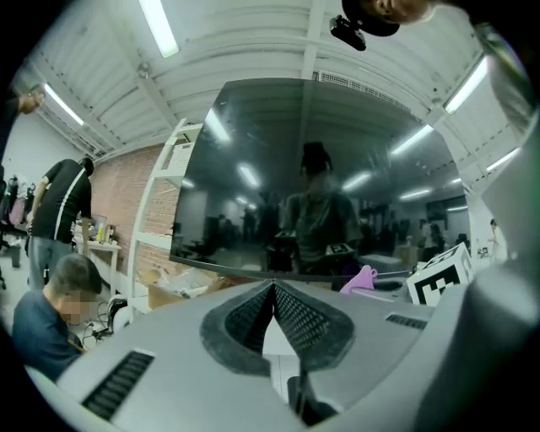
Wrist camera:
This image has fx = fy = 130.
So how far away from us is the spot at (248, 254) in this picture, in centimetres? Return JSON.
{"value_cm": 24.3}

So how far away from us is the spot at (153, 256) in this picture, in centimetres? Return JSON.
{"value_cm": 111.2}

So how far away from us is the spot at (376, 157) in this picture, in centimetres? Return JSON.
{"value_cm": 25.2}

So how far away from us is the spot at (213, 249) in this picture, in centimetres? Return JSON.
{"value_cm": 24.8}

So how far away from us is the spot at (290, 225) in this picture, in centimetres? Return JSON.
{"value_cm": 24.8}

